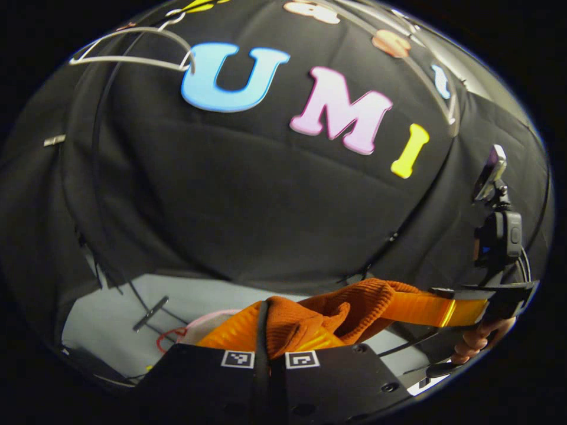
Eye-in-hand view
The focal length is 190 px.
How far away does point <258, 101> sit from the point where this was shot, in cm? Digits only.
49.4

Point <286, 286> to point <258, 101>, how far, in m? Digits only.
1.056

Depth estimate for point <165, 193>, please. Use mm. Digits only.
594

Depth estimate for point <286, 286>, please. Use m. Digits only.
1.044

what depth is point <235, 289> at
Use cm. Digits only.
99.1

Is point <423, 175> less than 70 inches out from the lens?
yep

